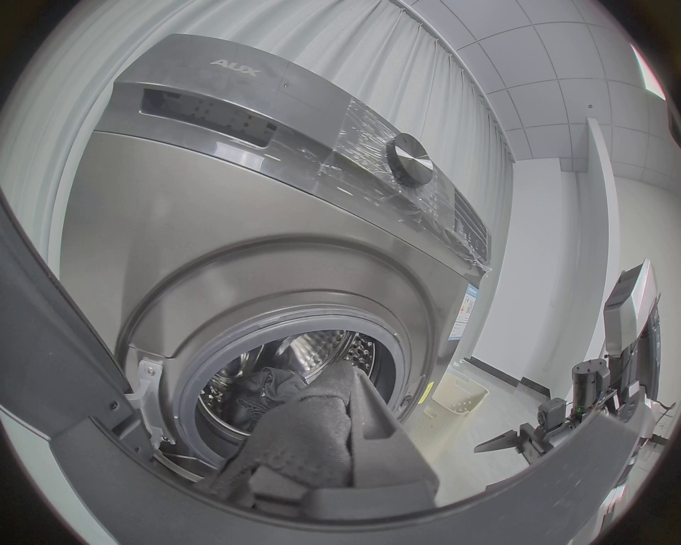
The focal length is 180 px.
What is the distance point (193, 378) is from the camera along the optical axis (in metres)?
0.13

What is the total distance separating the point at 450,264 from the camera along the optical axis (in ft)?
0.82

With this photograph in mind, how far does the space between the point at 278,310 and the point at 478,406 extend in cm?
90.2

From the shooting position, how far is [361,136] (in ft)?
0.49

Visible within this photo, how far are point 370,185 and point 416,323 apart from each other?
20.1 cm

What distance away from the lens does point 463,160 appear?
1.10m

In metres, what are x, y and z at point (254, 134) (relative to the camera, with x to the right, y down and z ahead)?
(-0.065, -0.105, 0.112)

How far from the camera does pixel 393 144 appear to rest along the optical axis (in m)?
0.16

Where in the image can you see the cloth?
(305, 439)

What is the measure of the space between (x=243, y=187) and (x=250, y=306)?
9.7cm

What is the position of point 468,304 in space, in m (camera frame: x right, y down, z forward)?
(0.251, 0.065, 0.314)

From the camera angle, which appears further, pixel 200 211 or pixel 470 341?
pixel 470 341

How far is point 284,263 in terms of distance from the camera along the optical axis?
155 millimetres

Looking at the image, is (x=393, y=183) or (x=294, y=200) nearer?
(x=294, y=200)

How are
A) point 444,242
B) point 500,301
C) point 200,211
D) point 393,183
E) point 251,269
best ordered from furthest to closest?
point 500,301, point 444,242, point 393,183, point 251,269, point 200,211

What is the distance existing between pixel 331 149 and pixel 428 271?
18.5cm

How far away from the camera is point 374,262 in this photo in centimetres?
19.6

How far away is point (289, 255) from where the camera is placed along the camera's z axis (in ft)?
0.51
